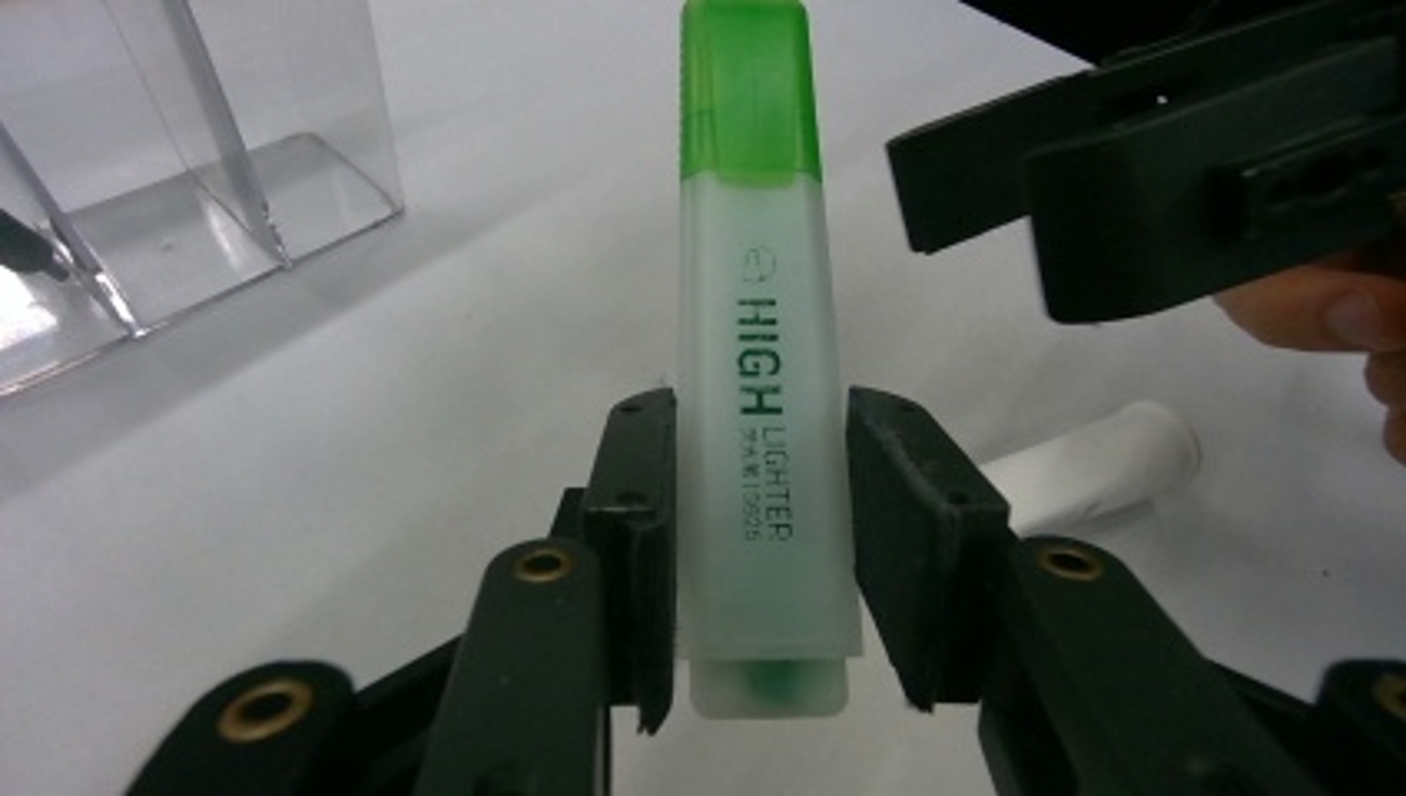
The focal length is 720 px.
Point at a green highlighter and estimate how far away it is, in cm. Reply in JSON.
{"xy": [767, 598], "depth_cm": 8.1}
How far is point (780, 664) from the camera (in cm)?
8.1
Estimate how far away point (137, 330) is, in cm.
18.9
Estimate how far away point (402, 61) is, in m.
0.290
